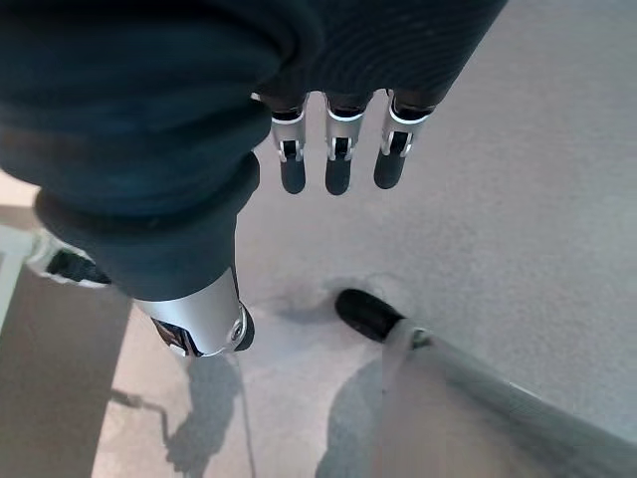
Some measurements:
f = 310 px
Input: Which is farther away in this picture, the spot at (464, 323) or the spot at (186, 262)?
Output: spot at (464, 323)
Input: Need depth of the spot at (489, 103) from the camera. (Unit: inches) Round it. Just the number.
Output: 25
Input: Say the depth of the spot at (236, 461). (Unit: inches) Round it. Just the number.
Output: 22
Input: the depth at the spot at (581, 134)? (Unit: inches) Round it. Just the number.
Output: 24
